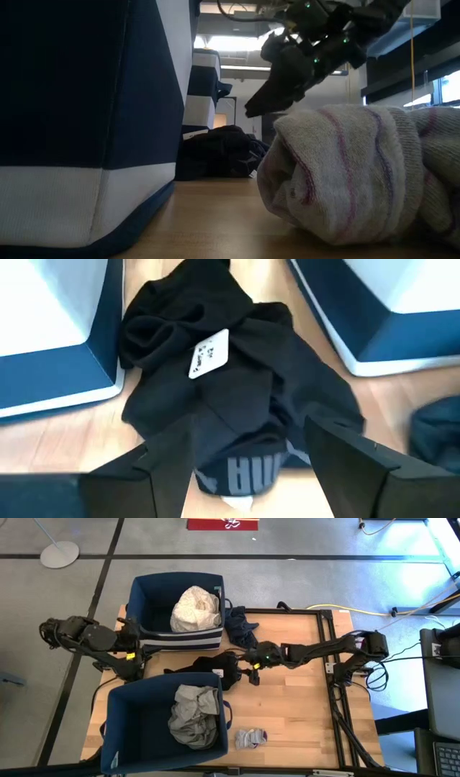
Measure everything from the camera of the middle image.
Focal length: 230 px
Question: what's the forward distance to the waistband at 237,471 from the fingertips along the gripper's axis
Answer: 0.046 metres.

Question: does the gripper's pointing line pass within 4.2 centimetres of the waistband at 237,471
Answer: No.

